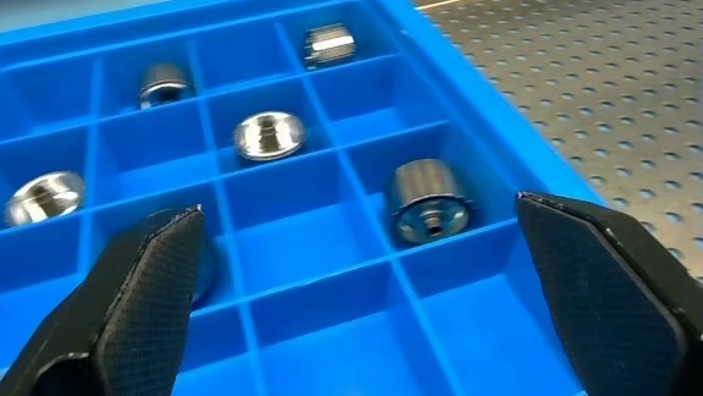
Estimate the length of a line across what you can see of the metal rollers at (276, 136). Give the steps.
Physical size ≈ 3.2 cm
Endpoints: (234, 136), (303, 136)
Size in pixels = 303 - 234 = 69 px
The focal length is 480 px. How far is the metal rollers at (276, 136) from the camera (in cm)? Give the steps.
Distance from the camera = focal length * physical size / size in pixels = 480 * 3.2 / 69 = 22.3 cm
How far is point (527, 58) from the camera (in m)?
0.316
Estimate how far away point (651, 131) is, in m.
0.262
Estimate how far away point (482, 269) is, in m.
0.188
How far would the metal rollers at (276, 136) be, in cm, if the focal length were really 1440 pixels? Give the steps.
Distance from the camera = focal length * physical size / size in pixels = 1440 * 3.2 / 69 = 66.8 cm
